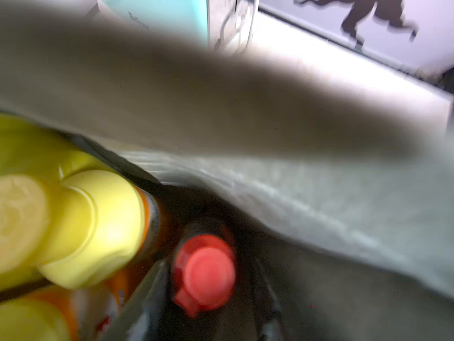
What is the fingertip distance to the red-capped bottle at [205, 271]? Distance is 2.0 centimetres.
